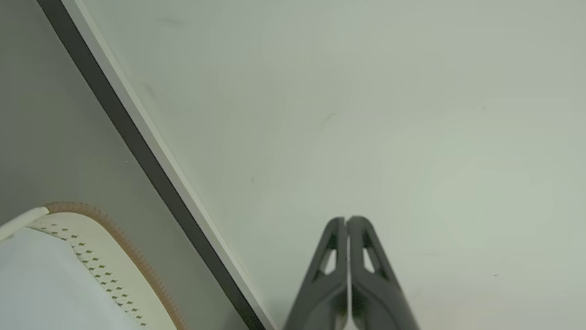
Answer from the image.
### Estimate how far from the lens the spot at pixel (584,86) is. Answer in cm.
47

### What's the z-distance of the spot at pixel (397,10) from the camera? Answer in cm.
49

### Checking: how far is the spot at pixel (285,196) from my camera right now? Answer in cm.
67

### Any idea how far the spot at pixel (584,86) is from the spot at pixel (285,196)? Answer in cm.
52

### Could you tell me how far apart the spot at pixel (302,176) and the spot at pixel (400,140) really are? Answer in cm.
19

